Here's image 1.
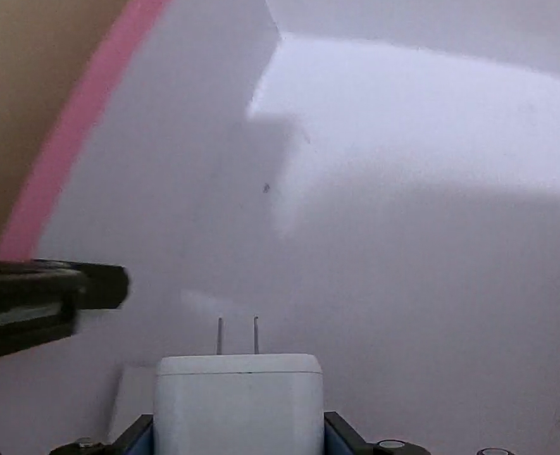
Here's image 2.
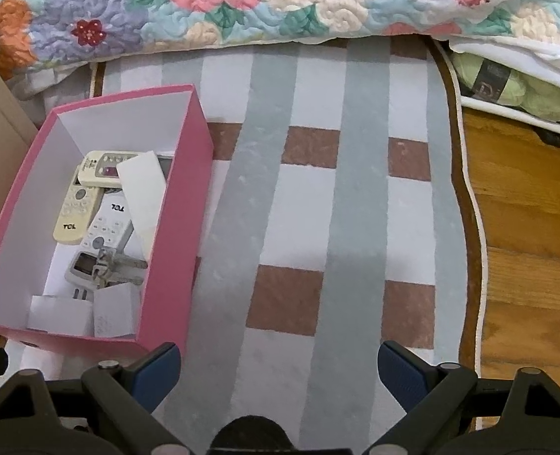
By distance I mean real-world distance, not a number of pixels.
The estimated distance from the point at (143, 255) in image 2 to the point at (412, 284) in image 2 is 29.0 centimetres.
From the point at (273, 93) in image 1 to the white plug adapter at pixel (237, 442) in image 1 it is 21.1 centimetres.
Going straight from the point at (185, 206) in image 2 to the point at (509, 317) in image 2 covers 35.2 centimetres.
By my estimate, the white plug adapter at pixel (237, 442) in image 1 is 11.2 centimetres from the camera.
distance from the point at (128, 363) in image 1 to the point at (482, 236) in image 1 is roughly 18.0 centimetres
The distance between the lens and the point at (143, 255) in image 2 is 39.2 centimetres.
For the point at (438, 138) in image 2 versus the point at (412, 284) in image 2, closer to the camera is the point at (412, 284) in image 2.
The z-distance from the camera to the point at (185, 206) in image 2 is 34.9 centimetres.
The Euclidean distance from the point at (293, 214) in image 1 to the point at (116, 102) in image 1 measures 10.3 centimetres.
